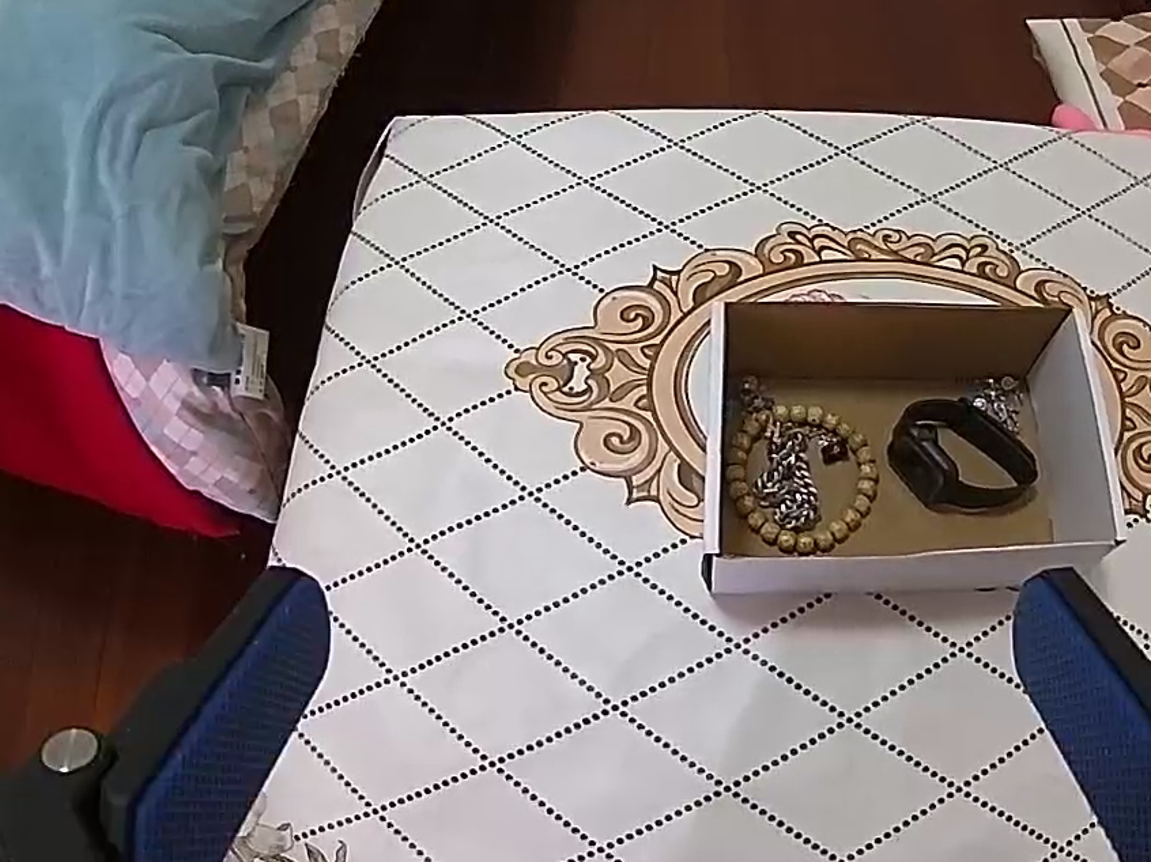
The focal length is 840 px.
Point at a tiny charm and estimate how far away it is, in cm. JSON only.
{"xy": [777, 495], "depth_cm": 39.5}
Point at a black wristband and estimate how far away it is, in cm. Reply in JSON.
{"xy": [920, 464], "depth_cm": 38.2}
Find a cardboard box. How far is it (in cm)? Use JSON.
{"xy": [860, 359], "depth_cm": 41.1}
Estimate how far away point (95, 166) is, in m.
0.39
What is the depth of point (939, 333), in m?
0.39
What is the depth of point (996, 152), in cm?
51.4
